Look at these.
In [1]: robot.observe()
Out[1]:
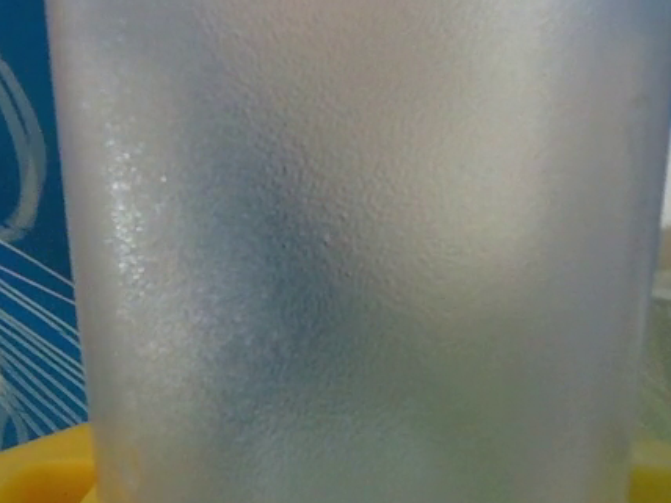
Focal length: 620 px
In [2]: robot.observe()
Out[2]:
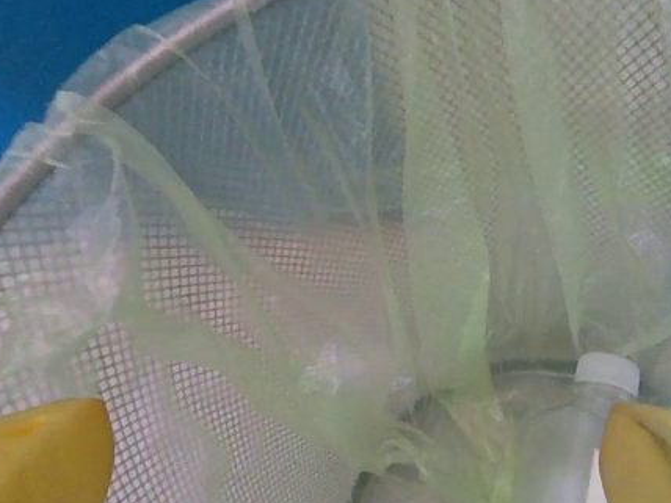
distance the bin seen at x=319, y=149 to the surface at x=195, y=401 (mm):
88
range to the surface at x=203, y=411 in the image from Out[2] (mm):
202
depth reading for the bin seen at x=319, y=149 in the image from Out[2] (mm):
187
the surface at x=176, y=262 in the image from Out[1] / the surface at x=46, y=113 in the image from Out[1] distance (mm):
196
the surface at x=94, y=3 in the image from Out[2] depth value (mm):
194
